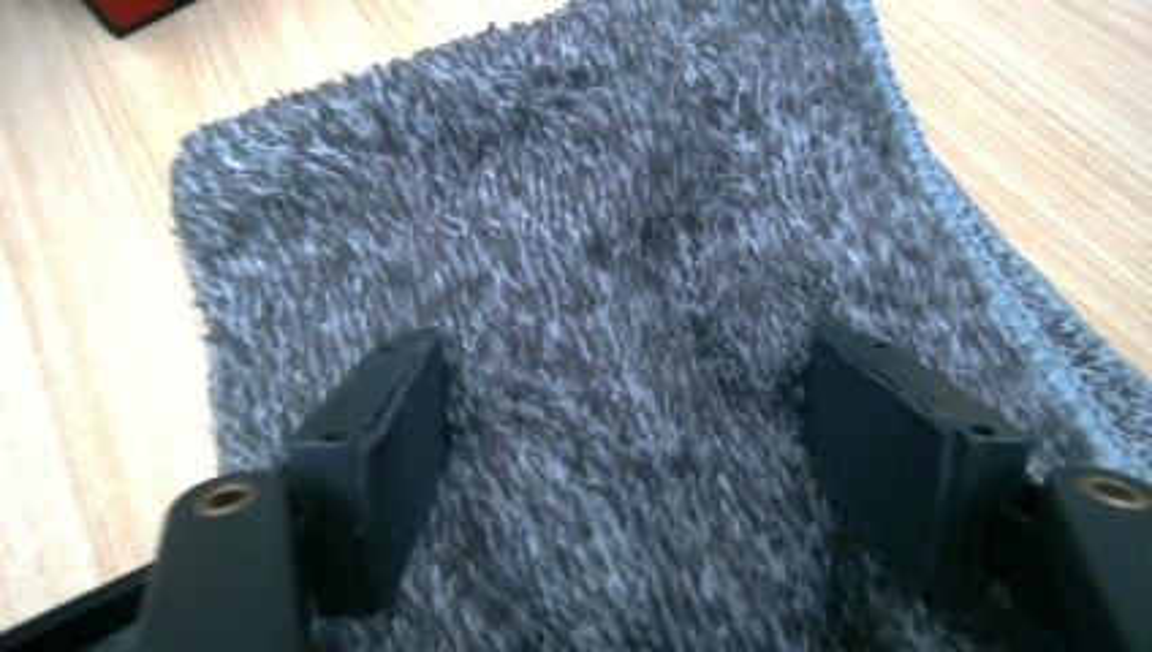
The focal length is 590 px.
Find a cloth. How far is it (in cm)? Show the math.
Location: (612, 177)
Edge pixels: (207, 326), (1085, 326)
Span in pixels = 1085 - 207 = 878 px
Actual span: about 14.9 cm
Distance = focal length * actual span / span in pixels = 590 * 14.9 / 878 = 10.0 cm
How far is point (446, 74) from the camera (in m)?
0.119
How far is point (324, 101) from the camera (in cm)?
11.6
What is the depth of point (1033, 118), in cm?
14.0
